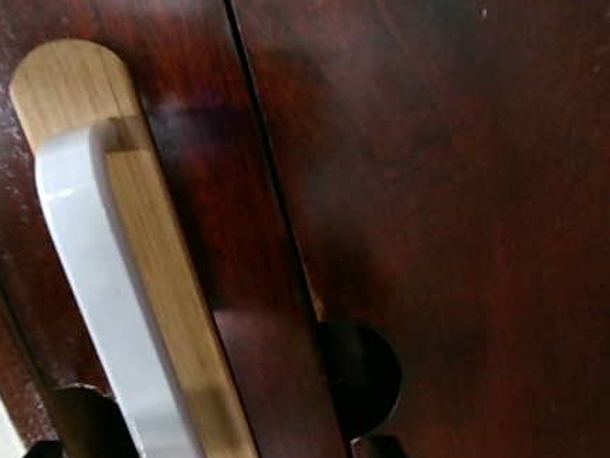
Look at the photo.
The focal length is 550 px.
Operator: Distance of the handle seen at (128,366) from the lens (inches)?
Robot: About 4.7 inches.
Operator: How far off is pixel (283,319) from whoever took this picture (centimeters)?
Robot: About 15.6 centimeters.
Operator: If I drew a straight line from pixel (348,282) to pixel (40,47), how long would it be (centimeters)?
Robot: About 9.9 centimeters.
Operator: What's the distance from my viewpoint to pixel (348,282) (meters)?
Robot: About 0.156 meters.
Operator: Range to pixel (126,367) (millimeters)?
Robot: About 120 millimeters.
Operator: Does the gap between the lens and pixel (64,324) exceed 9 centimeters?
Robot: Yes.
